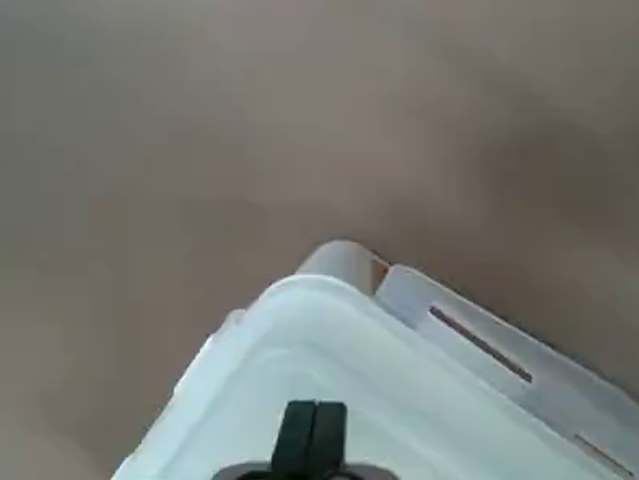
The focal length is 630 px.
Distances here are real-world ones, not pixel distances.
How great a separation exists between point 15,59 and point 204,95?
88 mm

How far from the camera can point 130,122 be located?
0.289 metres

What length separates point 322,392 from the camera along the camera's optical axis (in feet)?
0.519

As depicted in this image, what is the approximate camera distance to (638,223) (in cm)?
26.9

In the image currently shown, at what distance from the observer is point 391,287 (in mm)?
184

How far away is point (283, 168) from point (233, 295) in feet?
0.211

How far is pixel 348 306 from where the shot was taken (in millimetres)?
178

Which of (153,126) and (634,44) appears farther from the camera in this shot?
(153,126)

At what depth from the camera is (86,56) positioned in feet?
0.938

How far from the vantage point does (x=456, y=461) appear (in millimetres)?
158

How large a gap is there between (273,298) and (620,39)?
187 millimetres

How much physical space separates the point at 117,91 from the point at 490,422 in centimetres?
21.4

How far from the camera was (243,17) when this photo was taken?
27.4cm

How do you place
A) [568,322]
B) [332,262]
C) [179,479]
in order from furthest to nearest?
1. [568,322]
2. [332,262]
3. [179,479]

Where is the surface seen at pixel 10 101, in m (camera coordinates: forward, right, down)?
(0.294, -0.141, -0.063)

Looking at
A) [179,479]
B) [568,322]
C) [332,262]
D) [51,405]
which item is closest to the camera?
[179,479]

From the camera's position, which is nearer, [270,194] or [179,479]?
[179,479]

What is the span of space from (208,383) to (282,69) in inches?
6.15

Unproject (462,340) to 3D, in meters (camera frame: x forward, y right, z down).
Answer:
(0.181, 0.041, 0.029)

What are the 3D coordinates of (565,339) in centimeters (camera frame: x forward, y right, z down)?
(28.2, 11.2, 4.5)

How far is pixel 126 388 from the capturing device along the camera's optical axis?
31.3cm

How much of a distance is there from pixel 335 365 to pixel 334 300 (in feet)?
0.073

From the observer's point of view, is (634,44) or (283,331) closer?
(283,331)
